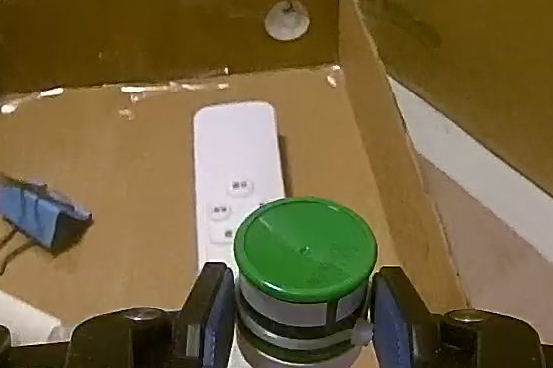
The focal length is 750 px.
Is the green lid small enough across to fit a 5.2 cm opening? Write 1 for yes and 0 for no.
1

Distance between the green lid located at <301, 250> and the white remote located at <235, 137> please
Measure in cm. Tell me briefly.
About 21.1 cm, straight-line.

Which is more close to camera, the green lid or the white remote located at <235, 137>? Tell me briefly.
Should be the green lid.

